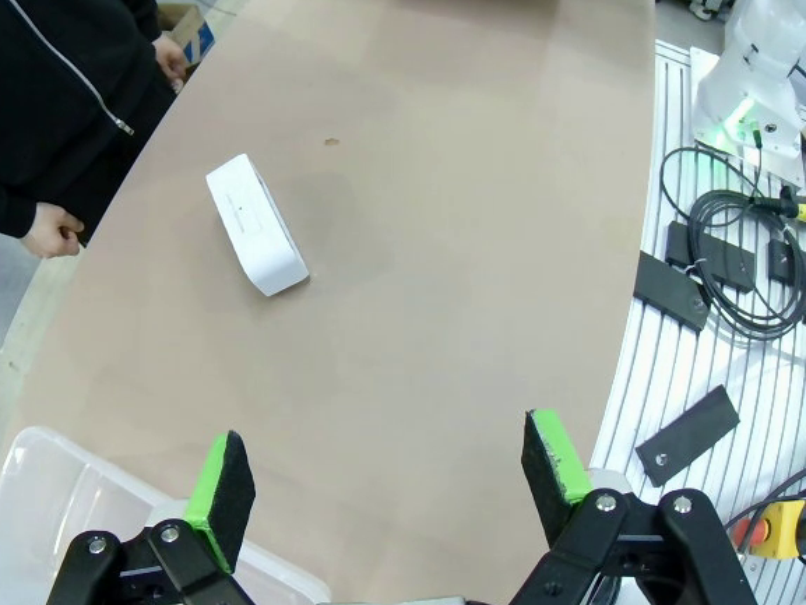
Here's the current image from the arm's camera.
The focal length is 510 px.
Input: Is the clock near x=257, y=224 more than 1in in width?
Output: yes
